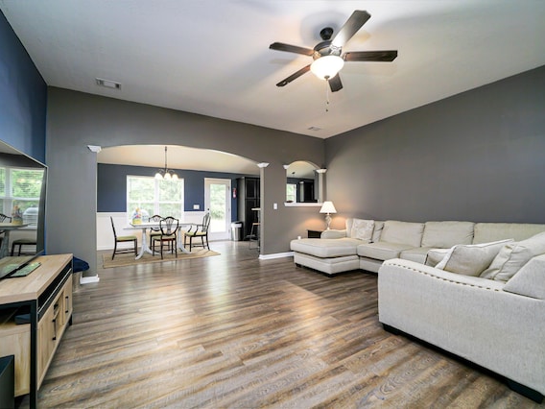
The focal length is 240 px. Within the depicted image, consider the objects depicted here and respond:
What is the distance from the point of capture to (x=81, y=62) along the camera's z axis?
2833 mm

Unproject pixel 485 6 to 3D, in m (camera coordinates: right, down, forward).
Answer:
(1.87, -1.75, 2.27)

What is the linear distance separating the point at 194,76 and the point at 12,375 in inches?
131

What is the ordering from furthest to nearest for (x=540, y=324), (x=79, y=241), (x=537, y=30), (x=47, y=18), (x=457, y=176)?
(x=457, y=176), (x=79, y=241), (x=537, y=30), (x=47, y=18), (x=540, y=324)

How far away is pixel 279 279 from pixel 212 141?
284 centimetres

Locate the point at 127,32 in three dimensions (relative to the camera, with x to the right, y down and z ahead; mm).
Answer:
(-1476, -1738, 2374)

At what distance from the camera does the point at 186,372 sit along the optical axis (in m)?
1.67

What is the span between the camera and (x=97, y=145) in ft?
11.9

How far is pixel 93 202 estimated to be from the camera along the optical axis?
11.8 ft

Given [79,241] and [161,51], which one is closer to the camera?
[161,51]

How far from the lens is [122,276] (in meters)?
3.84

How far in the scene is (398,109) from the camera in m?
4.61

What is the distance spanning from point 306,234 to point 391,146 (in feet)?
8.66

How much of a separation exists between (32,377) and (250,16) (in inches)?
122

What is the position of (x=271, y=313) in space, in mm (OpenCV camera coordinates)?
(-27, 1173, 2624)

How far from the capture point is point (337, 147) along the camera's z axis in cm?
604

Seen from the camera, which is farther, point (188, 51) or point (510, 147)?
point (510, 147)

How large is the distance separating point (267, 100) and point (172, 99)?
154 centimetres

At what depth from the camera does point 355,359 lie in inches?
74.0

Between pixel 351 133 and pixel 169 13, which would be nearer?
pixel 169 13

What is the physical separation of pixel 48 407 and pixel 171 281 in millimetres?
2319

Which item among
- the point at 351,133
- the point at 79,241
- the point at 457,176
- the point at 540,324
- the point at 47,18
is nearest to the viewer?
the point at 540,324

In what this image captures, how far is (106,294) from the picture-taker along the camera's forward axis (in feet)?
10.0
